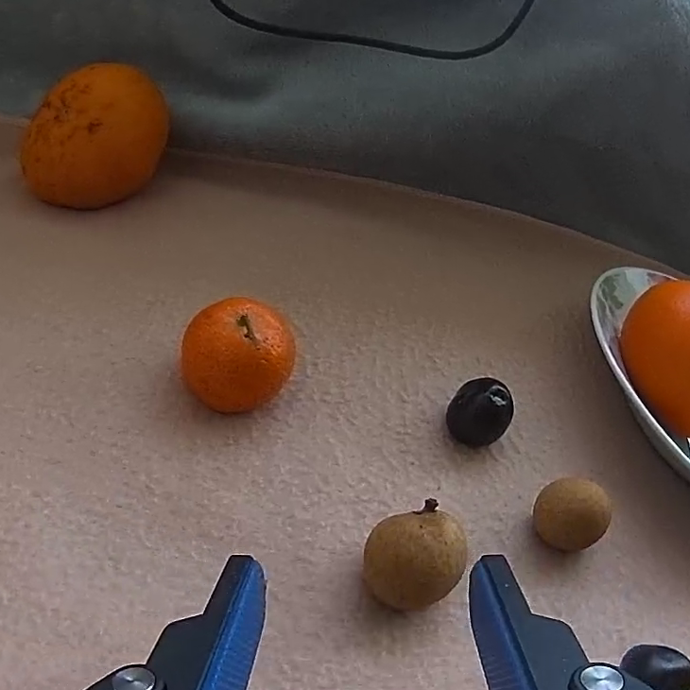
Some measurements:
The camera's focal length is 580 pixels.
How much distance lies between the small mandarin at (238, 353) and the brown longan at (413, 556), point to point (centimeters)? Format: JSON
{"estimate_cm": 7.8}

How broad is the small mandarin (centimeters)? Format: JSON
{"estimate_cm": 3.7}

